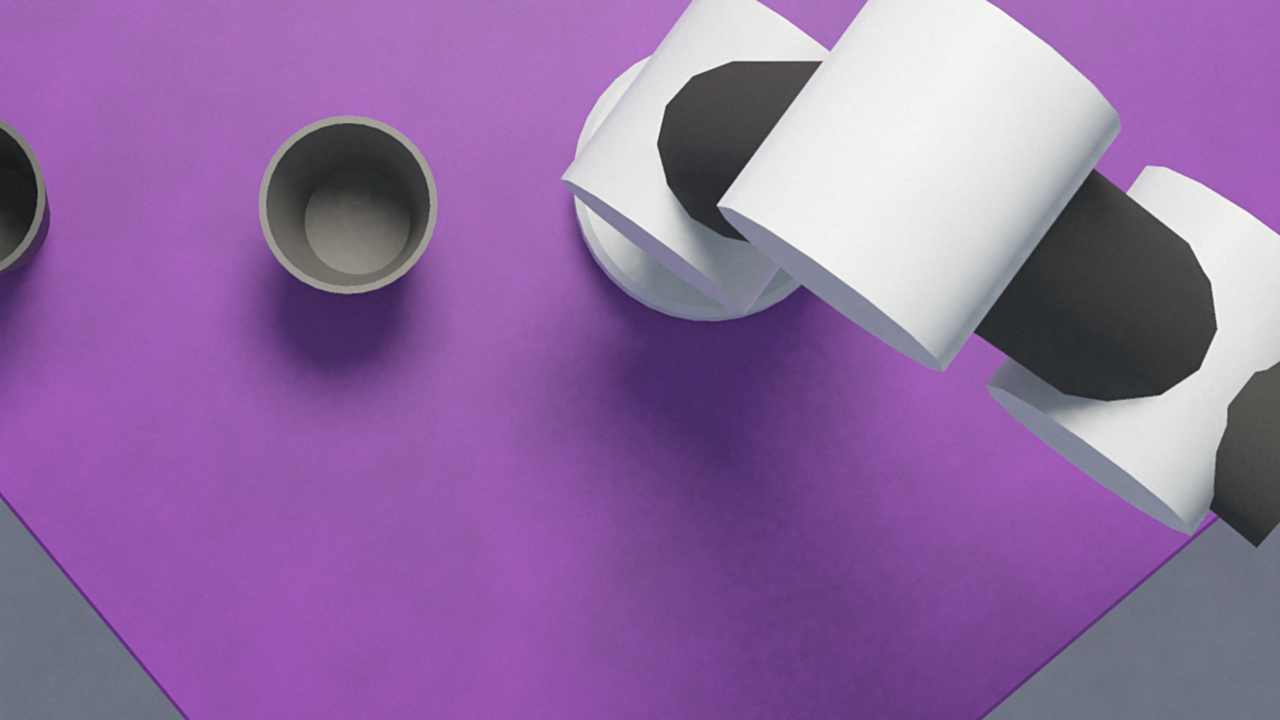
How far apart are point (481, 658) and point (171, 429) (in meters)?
0.17

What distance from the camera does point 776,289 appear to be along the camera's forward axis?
1.71m

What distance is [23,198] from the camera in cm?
173.1

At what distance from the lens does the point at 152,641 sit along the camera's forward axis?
5.665 ft

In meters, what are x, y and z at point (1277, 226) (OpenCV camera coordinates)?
(0.284, -0.059, 1.749)

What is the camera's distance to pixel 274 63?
68.54 inches

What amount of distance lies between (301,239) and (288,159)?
2.51 inches

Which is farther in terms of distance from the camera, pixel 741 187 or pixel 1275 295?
pixel 1275 295

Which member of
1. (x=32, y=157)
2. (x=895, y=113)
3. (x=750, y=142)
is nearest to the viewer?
(x=895, y=113)

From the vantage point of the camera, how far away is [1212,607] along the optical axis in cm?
264.4

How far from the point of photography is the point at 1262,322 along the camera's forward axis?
138.8 centimetres

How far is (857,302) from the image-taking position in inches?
50.09

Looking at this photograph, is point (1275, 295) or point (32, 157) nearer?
point (1275, 295)

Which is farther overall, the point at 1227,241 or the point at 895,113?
the point at 1227,241

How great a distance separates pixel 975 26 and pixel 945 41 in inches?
0.42

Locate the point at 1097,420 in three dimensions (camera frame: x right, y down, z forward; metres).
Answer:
(0.161, 0.021, 1.382)

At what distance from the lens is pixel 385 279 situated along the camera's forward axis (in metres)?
1.65

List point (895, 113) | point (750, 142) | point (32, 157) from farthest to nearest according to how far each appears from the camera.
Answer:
point (32, 157)
point (750, 142)
point (895, 113)

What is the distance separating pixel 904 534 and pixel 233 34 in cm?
37.1

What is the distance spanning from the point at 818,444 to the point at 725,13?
10.25 inches

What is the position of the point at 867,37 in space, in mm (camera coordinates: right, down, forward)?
(74, -104, 1270)

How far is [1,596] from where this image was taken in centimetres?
262.3

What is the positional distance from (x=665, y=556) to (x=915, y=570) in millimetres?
111
